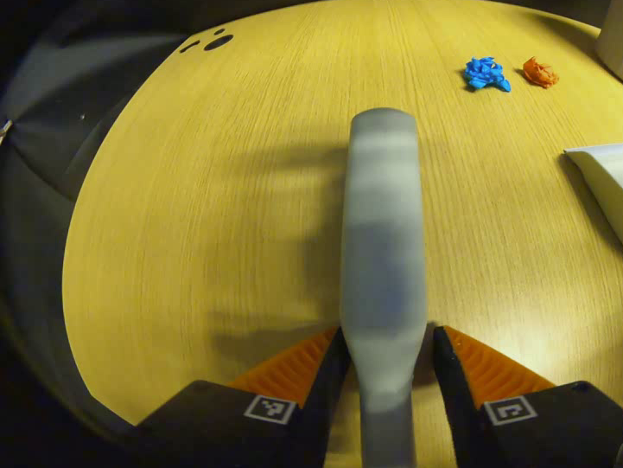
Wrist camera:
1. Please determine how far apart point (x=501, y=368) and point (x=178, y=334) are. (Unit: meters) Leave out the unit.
0.21
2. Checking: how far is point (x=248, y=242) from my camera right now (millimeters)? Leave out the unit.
190
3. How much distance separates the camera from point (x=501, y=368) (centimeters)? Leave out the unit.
8
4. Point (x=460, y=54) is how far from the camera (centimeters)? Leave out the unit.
21
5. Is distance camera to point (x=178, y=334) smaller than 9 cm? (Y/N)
N
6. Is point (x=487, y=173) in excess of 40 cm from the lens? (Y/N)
N
